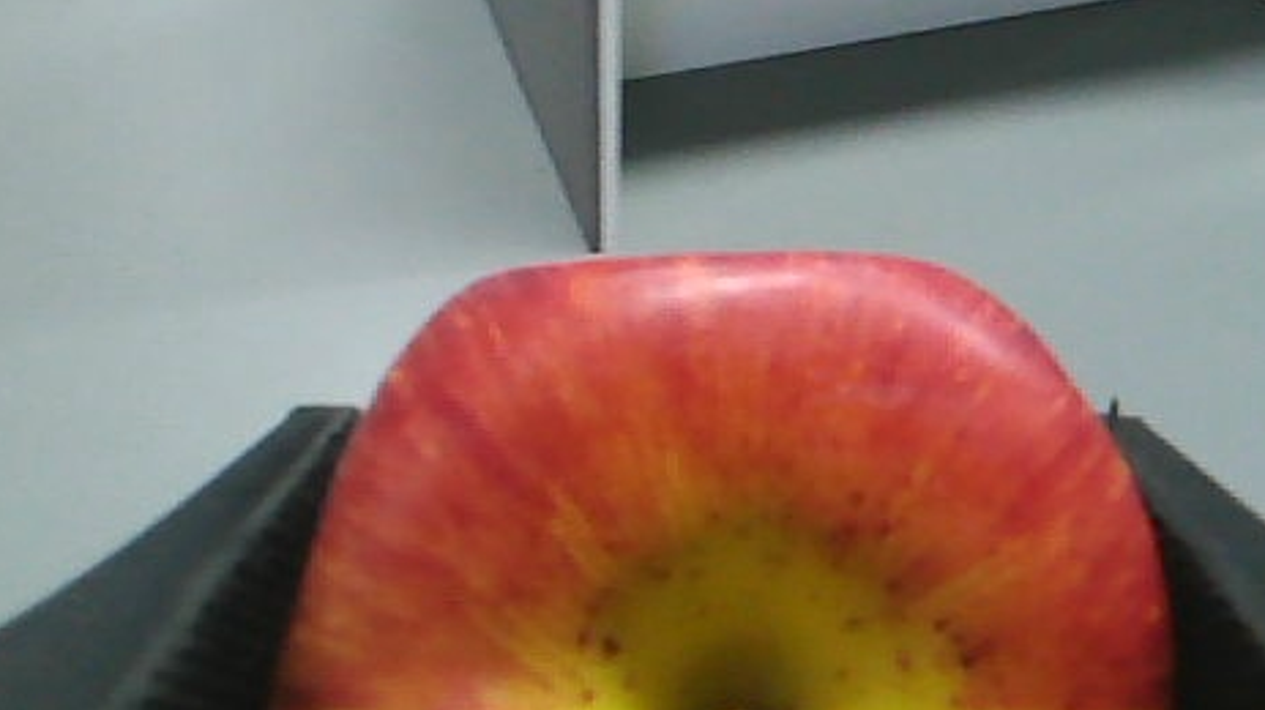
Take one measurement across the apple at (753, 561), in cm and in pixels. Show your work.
True size: about 5.8 cm
Edge pixels: (310, 561), (1159, 561)
Size in the image = 1159 - 310 = 849 px
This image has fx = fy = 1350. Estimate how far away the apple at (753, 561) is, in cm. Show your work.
Distance = focal length * true size / size in the image = 1350 * 5.8 / 849 = 9.2 cm
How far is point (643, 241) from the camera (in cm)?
159.9
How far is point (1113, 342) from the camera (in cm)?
151.8
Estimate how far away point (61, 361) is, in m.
1.422
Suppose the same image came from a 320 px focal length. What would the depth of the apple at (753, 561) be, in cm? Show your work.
Distance = focal length * true size / size in the image = 320 * 5.8 / 849 = 2.2 cm
